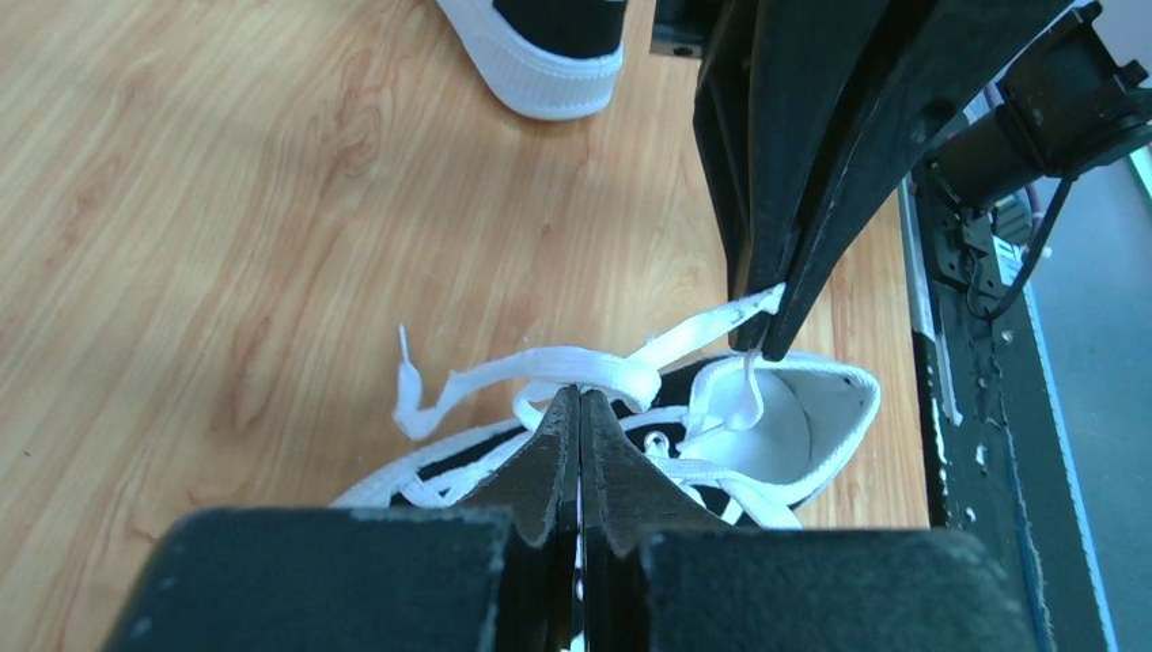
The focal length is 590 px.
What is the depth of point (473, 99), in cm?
32.4
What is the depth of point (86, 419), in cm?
20.4
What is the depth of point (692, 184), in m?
0.367
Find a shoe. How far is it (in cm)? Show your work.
Position in the image: (541, 44)
Endpoints: (472, 60), (622, 60)
Span in pixels = 622 - 472 = 150 px
Actual span ≈ 8.2 cm
Depth = focal length · actual span / span in pixels = 590 · 8.2 / 150 = 32.3 cm
